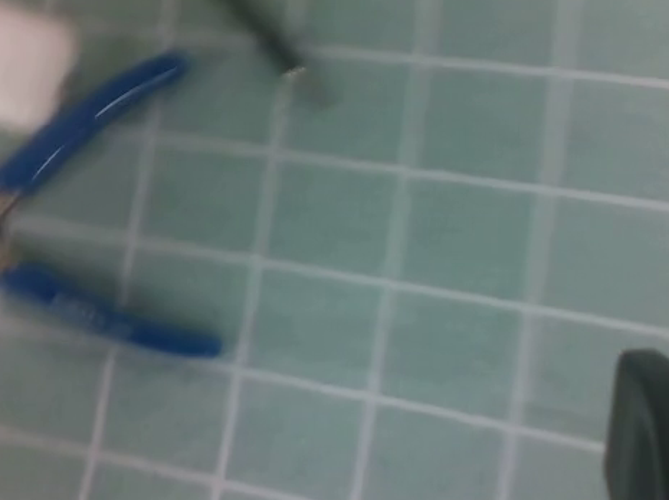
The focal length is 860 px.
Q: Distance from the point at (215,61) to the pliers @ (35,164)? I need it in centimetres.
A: That's roughly 8 cm.
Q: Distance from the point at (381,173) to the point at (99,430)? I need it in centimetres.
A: That's roughly 14 cm.
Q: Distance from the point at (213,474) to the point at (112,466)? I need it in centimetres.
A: That's roughly 4 cm.
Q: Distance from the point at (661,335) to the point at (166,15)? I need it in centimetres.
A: That's roughly 21 cm.
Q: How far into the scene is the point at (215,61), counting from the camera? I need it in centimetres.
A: Its depth is about 32 cm.
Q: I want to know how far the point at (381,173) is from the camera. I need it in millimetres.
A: 308 mm.
